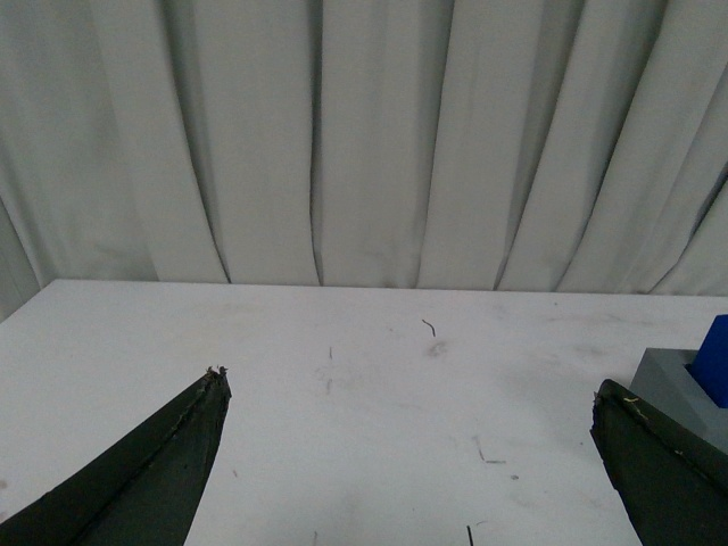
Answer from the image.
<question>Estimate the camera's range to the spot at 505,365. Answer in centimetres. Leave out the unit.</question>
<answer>50.4</answer>
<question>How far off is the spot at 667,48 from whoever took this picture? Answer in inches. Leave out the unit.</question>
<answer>16.9</answer>
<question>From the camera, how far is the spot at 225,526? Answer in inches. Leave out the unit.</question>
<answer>13.2</answer>
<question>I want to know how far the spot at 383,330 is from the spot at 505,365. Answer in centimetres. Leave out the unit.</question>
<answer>14.4</answer>
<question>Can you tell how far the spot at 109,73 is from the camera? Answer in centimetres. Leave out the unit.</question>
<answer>44.7</answer>
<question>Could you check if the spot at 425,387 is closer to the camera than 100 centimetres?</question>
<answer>yes</answer>
